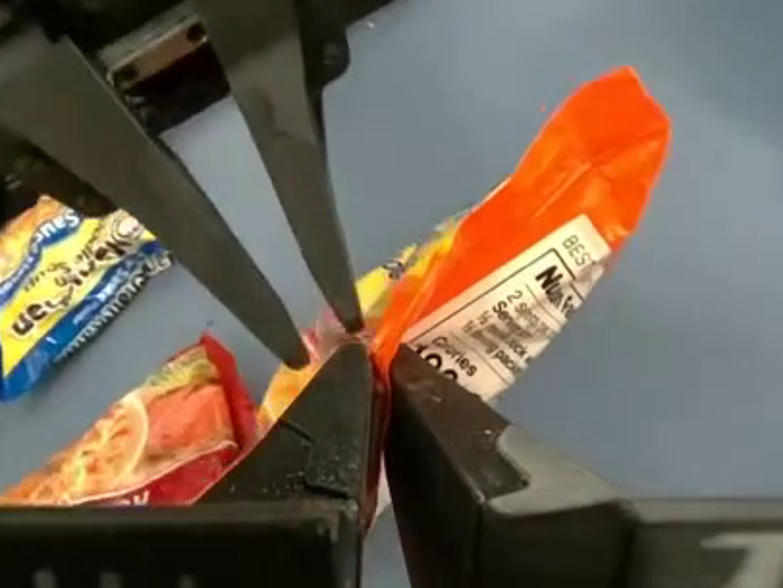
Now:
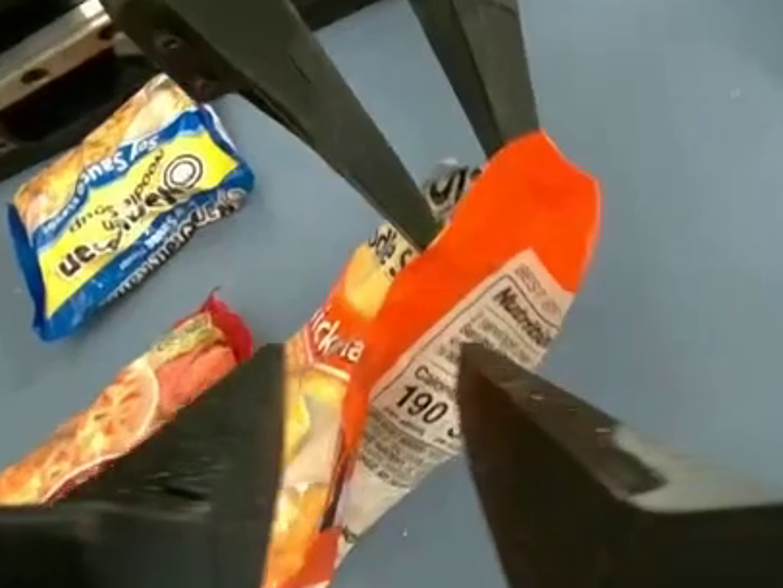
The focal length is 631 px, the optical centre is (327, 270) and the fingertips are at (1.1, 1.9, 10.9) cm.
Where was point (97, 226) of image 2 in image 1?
[49, 283]
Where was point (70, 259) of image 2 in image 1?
[22, 318]
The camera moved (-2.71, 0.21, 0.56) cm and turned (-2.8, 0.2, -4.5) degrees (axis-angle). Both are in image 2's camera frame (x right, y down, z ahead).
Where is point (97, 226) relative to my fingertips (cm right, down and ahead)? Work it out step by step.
Match in image 1: (49, 283)
Lens distortion: small
Without the rotation = (49, 283) rotated by (2.8, -0.2, 4.5) degrees = (47, 230)
Shift in x = 47 - 97 = -50 px
Pixels from centre = 47 - 327 = -280 px
Depth = (focal length * move right - pixels from centre * move ahead) / shift = (631 * (-2.71) - (-280) * 0.56) / (-50) = (-1710.01 - (-156.8)) / (-50) = -1553.21 / (-50) = 31.1 cm
Right of the camera = (x - centre x) * depth / focal length = (97 - 327) * 31.1 / 631 = -11.3 cm
Down from the camera = (y - centre y) * depth / focal length = (226 - 270) * 31.1 / 631 = -2.2 cm
Offset = (right, down, depth) - fingertips = (-11.3, -2.2, 31.1) - (1.1, 1.9, 10.9) = (-12.4, -4.1, 20.2) cm
Would the fingertips close on that exact spot? no
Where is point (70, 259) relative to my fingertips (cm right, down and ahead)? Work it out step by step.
Match in image 1: (22, 318)
Lens distortion: small
Without the rotation = (22, 318) rotated by (2.8, -0.2, 4.5) degrees = (18, 263)
Shift in x = 18 - 70 = -52 px
Pixels from centre = 18 - 327 = -309 px
Depth = (focal length * move right - pixels from centre * move ahead) / shift = (631 * (-2.71) - (-309) * 0.56) / (-52) = (-1710.01 - (-173.04)) / (-52) = -1536.97 / (-52) = 29.6 cm
Right of the camera = (x - centre x) * depth / focal length = (70 - 327) * 29.6 / 631 = -12.1 cm
Down from the camera = (y - centre y) * depth / focal length = (259 - 270) * 29.6 / 631 = -0.5 cm
Offset = (right, down, depth) - fingertips = (-12.1, -0.5, 29.6) - (1.1, 1.9, 10.9) = (-13.2, -2.4, 18.7) cm
Would the fingertips close on that exact spot? no
